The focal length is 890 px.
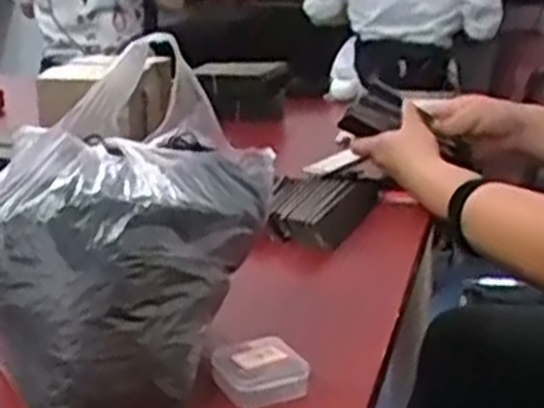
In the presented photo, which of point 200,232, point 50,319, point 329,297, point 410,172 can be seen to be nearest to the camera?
point 50,319

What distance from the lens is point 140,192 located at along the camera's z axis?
0.59 m

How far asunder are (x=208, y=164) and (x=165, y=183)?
46mm

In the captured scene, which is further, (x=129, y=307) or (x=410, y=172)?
(x=410, y=172)

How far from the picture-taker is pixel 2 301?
55.6 cm

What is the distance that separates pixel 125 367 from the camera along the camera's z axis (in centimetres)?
55.3

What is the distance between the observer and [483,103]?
1261 millimetres

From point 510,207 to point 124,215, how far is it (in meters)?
0.47

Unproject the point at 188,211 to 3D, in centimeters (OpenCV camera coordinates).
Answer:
(-5.6, 0.5, 59.8)

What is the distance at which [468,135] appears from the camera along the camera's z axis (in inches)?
51.76

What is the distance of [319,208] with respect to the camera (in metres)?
0.95

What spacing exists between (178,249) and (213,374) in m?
0.10

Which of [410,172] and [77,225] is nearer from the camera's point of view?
[77,225]

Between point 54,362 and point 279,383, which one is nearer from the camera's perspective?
point 54,362

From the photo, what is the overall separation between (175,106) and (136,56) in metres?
0.06

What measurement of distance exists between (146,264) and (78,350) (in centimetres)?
6.7

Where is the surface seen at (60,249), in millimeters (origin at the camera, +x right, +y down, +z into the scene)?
(-131, 28, 544)

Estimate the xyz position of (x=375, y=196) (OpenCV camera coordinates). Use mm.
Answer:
(129, -9, 1126)

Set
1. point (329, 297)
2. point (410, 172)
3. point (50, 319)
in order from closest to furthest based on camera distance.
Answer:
1. point (50, 319)
2. point (329, 297)
3. point (410, 172)

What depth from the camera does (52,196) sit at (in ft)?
1.83

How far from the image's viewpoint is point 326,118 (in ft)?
6.25

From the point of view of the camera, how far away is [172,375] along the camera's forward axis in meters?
0.58

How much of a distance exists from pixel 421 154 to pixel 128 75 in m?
0.47
